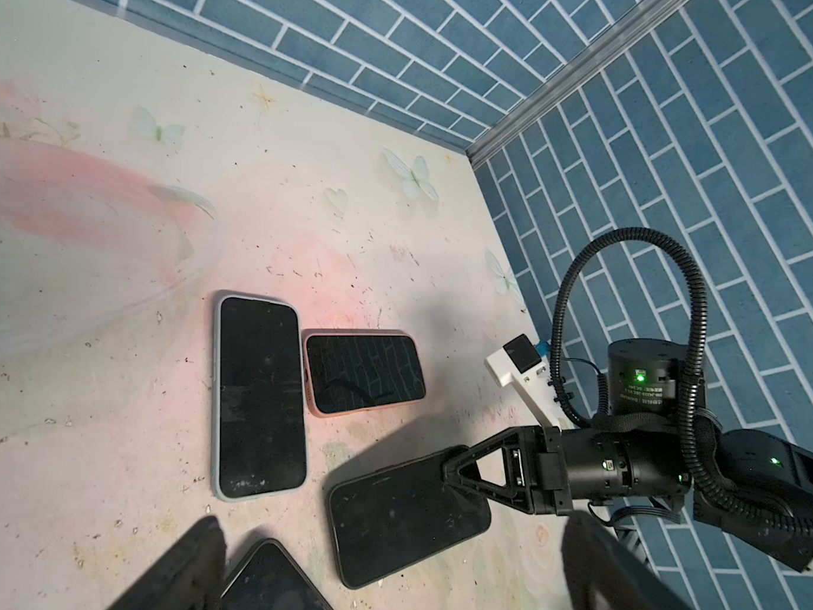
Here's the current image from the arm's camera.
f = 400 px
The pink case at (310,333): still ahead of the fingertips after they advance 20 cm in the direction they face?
yes

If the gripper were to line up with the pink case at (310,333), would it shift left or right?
left

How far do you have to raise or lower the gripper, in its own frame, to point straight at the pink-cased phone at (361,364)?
14.6 cm down

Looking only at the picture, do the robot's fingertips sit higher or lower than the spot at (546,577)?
higher

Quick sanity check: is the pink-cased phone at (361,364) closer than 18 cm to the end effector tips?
no

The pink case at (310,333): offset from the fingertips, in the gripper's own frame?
7.5 cm left, 11.0 cm down, 26.8 cm forward

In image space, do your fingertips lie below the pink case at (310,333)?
yes

